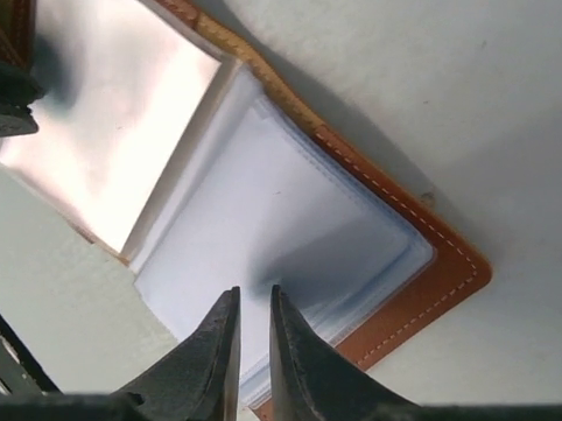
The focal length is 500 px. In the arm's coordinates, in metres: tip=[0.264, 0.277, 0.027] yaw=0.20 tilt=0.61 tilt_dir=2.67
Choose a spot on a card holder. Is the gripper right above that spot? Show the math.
Card holder: at (384, 265)
Spot straight below the gripper: (281, 270)
Error right in the image ≈ 0.034 m
Error up in the image ≈ 0.018 m
Image right, in the arm's axes = (cos(yaw), sin(yaw)) = (cos(0.20), sin(0.20)) = (0.980, 0.199)
Image up, in the arm's axes = (-sin(yaw), cos(yaw)) = (-0.199, 0.980)
Move = error right * image right + error up * image up = 0.034 * (0.980, 0.199) + 0.018 * (-0.199, 0.980) = (0.030, 0.024) m
Goal = tip + move = (0.264, 0.277) + (0.030, 0.024) = (0.294, 0.301) m
Length of the move = sqrt(0.030^2 + 0.024^2) = 0.038 m
Lined up (within 0.02 m)? 0.038 >= 0.02, so no
